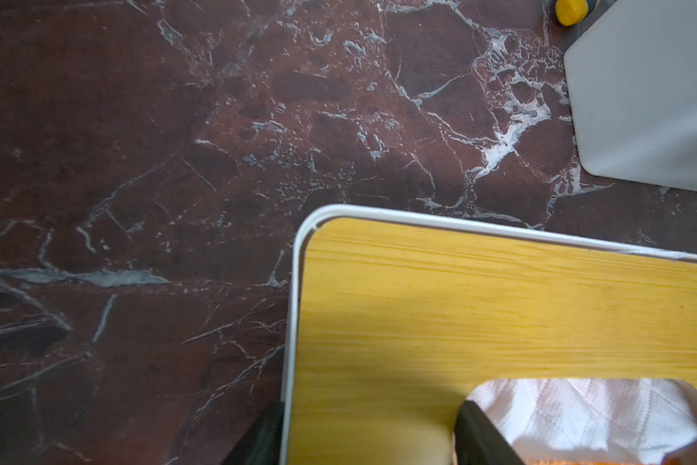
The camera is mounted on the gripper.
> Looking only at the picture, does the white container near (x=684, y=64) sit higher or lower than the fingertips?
The white container near (x=684, y=64) is higher in the picture.
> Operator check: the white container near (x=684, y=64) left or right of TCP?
The white container near (x=684, y=64) is positioned to the gripper's right.
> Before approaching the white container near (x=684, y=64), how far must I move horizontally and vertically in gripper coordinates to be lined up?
Aligning the claw with the white container near (x=684, y=64) in gripper coordinates takes 20.7 centimeters to the right and 9.7 centimeters up.
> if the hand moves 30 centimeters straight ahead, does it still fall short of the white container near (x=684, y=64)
no
